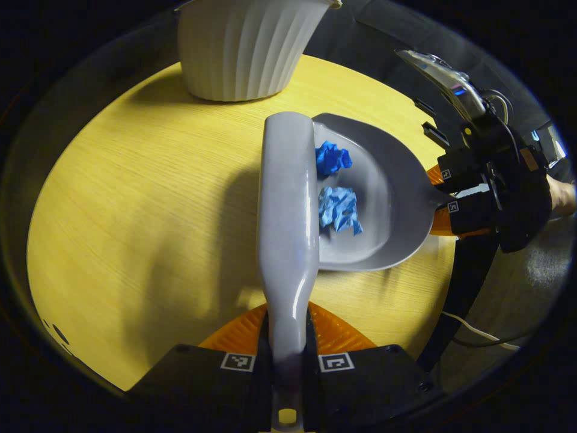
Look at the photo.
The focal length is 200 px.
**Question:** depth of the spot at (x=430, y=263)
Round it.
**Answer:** 8 inches

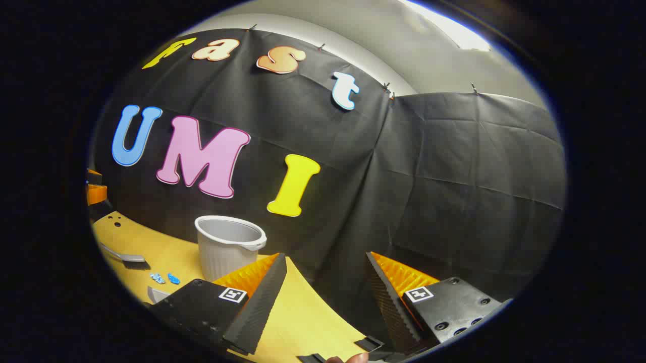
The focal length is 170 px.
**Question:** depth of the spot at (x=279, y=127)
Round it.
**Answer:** 22 inches

